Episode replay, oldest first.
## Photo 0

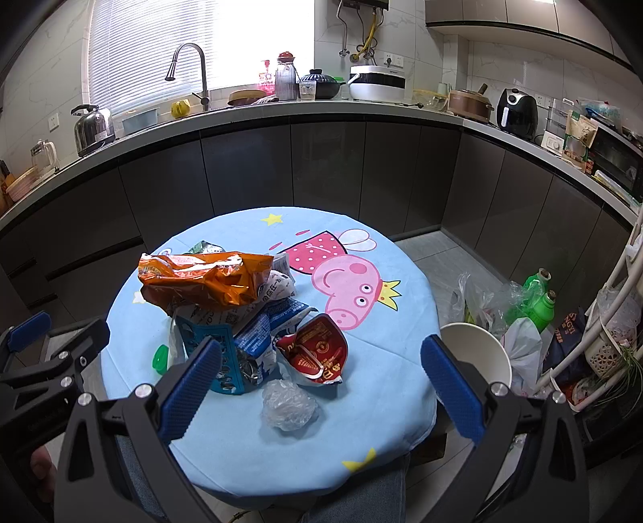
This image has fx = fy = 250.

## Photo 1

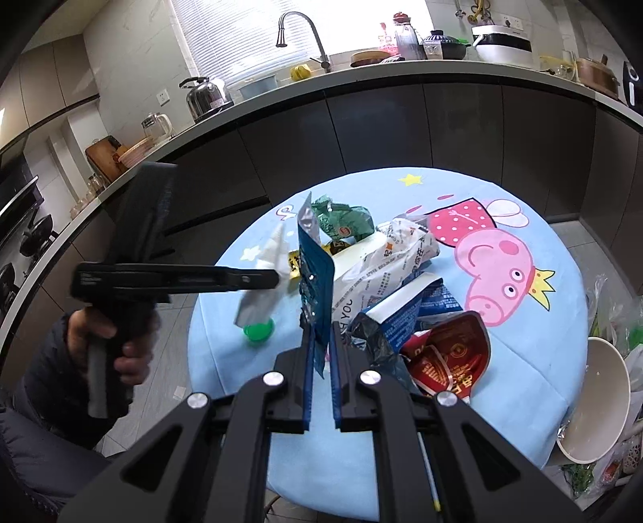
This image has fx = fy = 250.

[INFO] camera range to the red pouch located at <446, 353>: 0.180 m
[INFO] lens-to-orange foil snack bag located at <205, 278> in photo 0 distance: 0.210 m
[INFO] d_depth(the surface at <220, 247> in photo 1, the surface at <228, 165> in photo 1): 0.322 m
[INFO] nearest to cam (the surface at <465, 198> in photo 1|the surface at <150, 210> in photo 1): The surface at <150, 210> in photo 1
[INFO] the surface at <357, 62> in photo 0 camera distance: 1.181 m
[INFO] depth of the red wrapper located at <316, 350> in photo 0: 0.276 m
